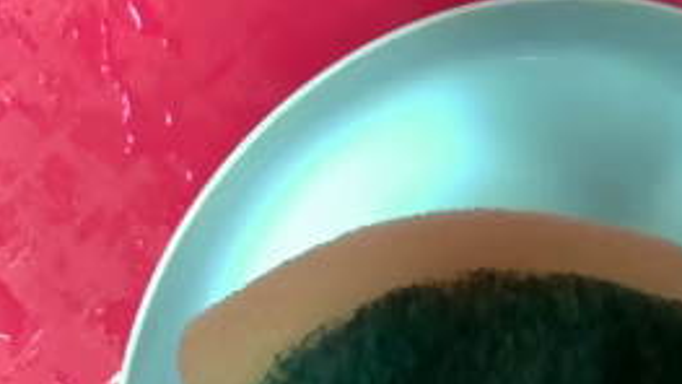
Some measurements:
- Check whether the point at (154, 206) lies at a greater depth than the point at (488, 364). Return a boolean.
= True
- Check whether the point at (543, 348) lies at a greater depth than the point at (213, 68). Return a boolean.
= False
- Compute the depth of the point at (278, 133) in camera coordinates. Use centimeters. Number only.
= 17
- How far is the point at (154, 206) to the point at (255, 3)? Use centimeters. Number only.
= 4
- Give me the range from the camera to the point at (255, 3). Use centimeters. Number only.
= 18
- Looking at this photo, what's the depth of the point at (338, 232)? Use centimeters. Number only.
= 18
